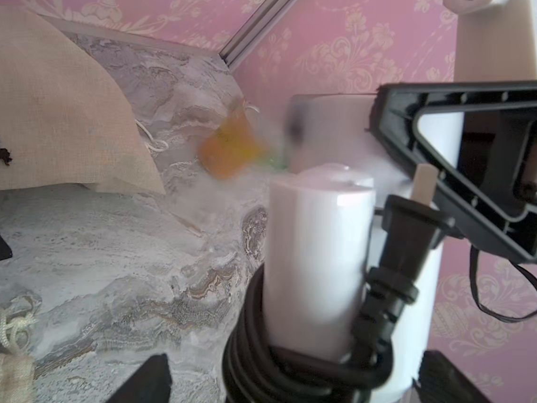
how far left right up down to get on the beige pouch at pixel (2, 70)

27.0 cm to the left, then 4.5 cm up

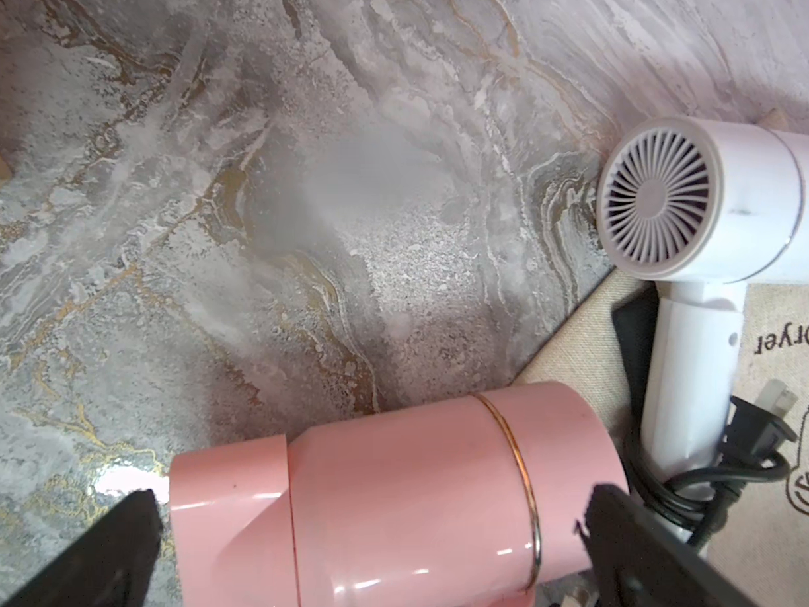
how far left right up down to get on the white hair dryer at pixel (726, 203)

12.9 cm to the right, then 3.0 cm up

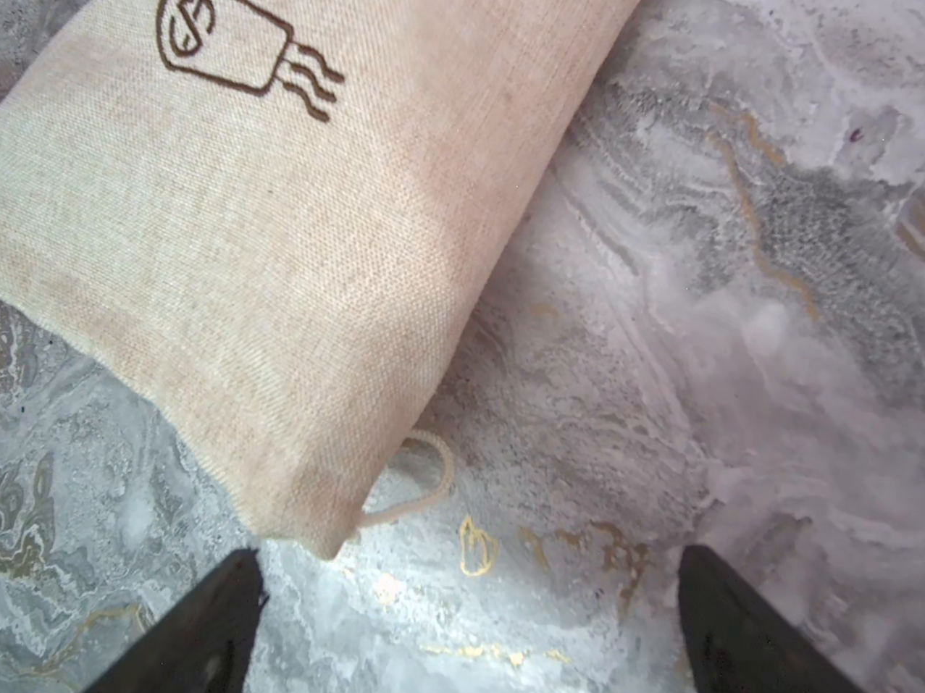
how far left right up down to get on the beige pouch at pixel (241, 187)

6.2 cm to the left, then 5.4 cm up

